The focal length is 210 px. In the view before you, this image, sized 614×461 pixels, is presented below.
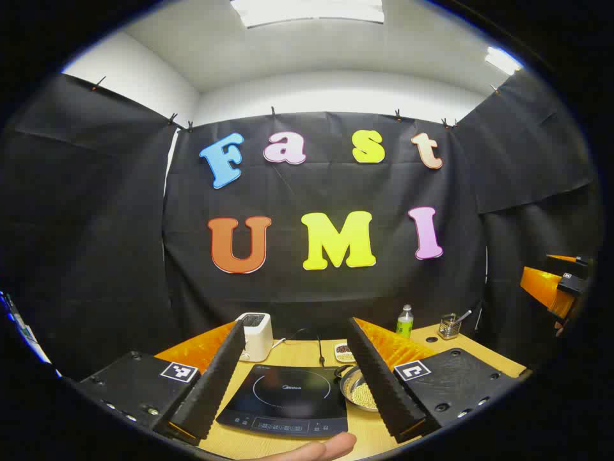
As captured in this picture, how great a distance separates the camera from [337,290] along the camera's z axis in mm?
849

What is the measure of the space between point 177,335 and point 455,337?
1.272 m

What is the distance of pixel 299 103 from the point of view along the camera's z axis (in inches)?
63.61

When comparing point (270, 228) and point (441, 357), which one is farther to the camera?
point (270, 228)

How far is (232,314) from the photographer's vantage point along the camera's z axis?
0.820 m

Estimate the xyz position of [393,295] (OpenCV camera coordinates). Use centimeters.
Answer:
(39.2, 33.1, 82.6)

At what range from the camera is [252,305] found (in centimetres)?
83.1

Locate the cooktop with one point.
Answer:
(287, 400)

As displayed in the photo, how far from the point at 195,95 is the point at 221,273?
247.8 cm

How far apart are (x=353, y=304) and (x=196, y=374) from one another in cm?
85.8

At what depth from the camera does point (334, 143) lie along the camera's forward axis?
1.009 metres

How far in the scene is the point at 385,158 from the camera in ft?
3.302

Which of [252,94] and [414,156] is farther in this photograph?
[252,94]

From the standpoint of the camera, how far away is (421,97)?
4.883 feet

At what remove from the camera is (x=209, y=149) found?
966 mm

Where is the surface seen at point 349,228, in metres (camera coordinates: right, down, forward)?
(0.197, -0.012, 0.929)

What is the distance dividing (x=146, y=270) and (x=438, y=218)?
143.3 cm

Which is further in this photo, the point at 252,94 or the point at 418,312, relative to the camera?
the point at 252,94
